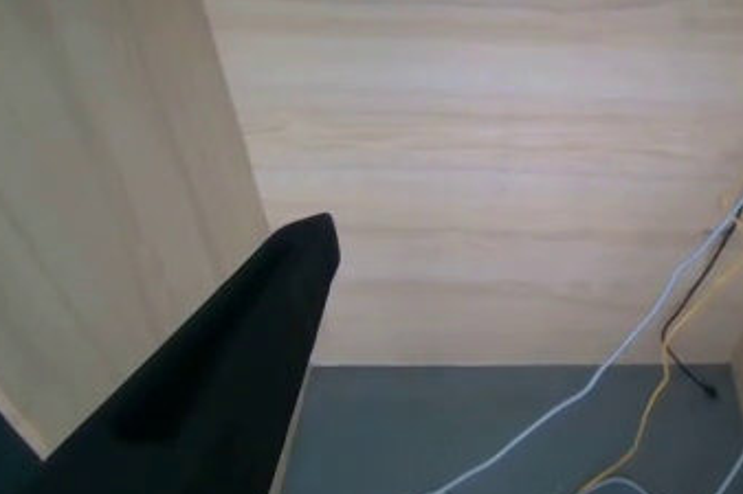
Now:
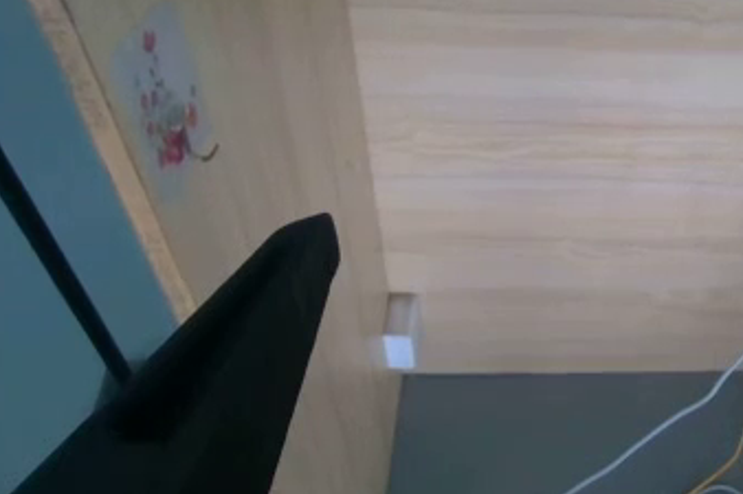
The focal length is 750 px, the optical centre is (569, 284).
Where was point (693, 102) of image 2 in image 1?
[561, 91]
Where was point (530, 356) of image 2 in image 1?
[437, 348]
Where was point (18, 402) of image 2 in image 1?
out of view
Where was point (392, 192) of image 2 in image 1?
[272, 180]
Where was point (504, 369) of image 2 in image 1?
[412, 361]
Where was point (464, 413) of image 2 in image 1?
[369, 404]
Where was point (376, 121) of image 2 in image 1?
[246, 110]
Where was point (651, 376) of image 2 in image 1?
[560, 369]
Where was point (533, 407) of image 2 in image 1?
[437, 398]
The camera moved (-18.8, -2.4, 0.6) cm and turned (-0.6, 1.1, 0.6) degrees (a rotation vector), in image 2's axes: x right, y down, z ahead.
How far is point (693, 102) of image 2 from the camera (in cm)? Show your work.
Same point in image 1: (561, 91)
Lens distortion: small
With the camera's turn undone = (561, 91) rotated by (0.6, -1.1, -0.6) degrees = (544, 83)
Parallax in x = 544 - 693 = -149 px
Pixels from centre = 544 - 569 = -25 px
Depth = (focal length * move right - pixels from centre * move ahead) / parallax = (750 * (-18.8) - (-25) * 0.6) / (-149) = (-14100 - (-15)) / (-149) = -14085 / (-149) = 94.5 cm
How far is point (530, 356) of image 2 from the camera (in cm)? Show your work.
Same point in image 1: (437, 348)
Lens distortion: small
With the camera's turn undone = (437, 348) rotated by (0.6, -1.1, -0.6) degrees = (423, 342)
Parallax in x = 423 - 530 = -107 px
Pixels from centre = 423 - 569 = -146 px
Depth = (focal length * move right - pixels from centre * move ahead) / parallax = (750 * (-18.8) - (-146) * 0.6) / (-107) = (-14100 - (-87.6)) / (-107) = -14012.4 / (-107) = 131.0 cm
